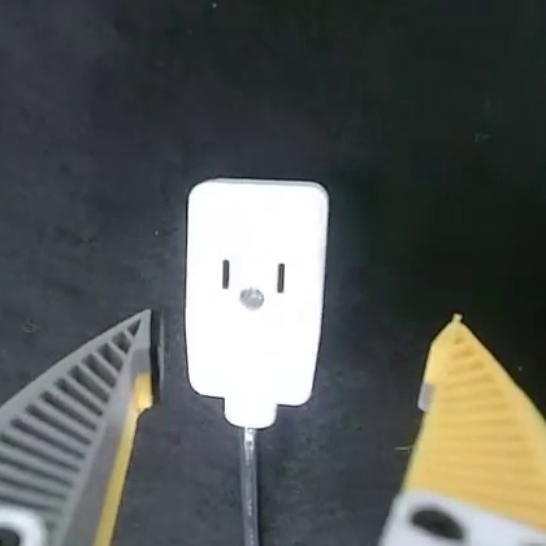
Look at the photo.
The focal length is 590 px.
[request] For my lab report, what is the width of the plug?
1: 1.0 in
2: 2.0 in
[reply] 1: 1.0 in
